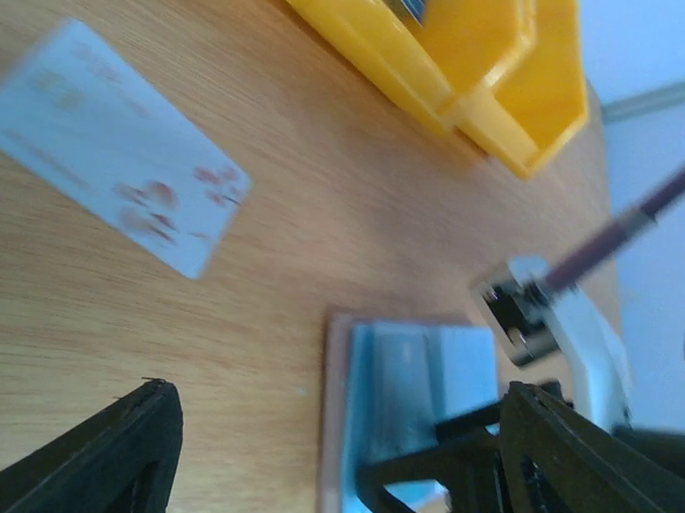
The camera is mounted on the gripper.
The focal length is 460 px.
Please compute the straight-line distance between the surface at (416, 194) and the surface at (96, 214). 20.2 centimeters.
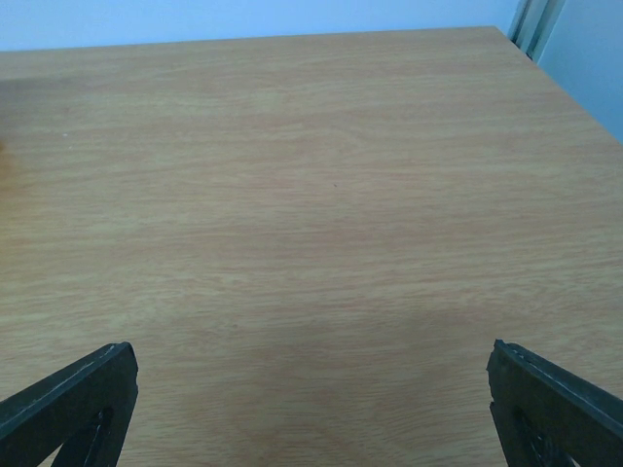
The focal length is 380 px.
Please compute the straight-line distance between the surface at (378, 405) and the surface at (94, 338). 12.9 centimeters.
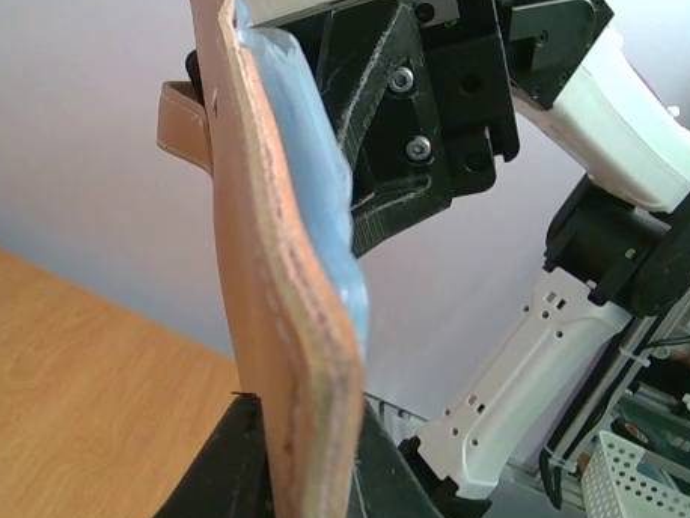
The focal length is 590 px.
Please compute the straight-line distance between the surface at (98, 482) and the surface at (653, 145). 51.6 centimeters.
